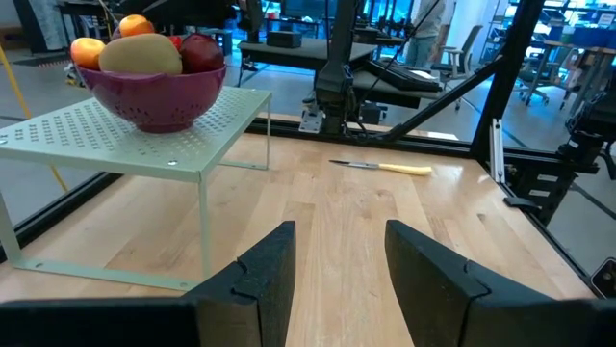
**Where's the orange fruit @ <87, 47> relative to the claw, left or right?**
Left.

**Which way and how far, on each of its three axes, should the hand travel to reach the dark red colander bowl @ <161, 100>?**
0.154 metres left, 0.022 metres up and 0.207 metres forward to reach the dark red colander bowl.

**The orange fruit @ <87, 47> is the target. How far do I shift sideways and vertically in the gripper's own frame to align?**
The alignment correction needed for the orange fruit @ <87, 47> in the tool frame is 0.219 metres left and 0.070 metres up.

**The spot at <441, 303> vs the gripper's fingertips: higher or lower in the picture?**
In the picture, the spot at <441, 303> appears lower than the gripper's fingertips.

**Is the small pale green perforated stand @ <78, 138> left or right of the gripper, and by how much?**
Should be 0.253 metres left.

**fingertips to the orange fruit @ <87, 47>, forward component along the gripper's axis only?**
The orange fruit @ <87, 47>: 0.213 metres.

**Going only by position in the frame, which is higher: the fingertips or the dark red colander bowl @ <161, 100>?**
The dark red colander bowl @ <161, 100> is higher in the frame.

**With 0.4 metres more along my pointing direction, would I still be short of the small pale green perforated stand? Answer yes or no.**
No.

